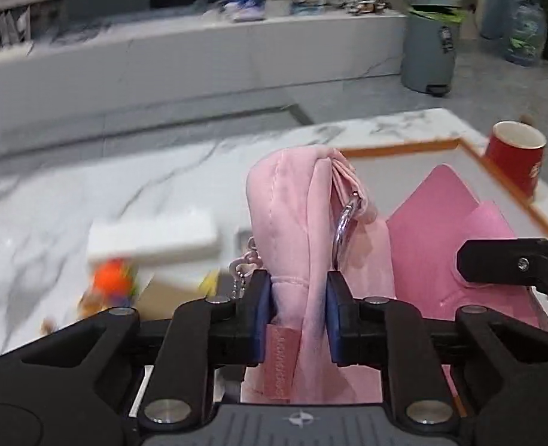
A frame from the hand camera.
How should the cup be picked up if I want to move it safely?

Grip it gently around its sides and keep it upright in case there is something inside.

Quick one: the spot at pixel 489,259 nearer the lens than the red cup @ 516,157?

Yep

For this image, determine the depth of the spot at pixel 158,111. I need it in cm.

176.6 centimetres

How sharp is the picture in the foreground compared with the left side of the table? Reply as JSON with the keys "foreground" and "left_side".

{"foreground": "fairly sharp", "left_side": "blurry"}

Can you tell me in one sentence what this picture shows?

A black gripper holds a soft pink item with a metal ring or clip over a marble-patterned table, with a tray, a red cup and blurry small objects around it.

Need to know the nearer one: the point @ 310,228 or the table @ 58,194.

The point @ 310,228

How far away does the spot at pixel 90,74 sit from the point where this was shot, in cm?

166.9 centimetres

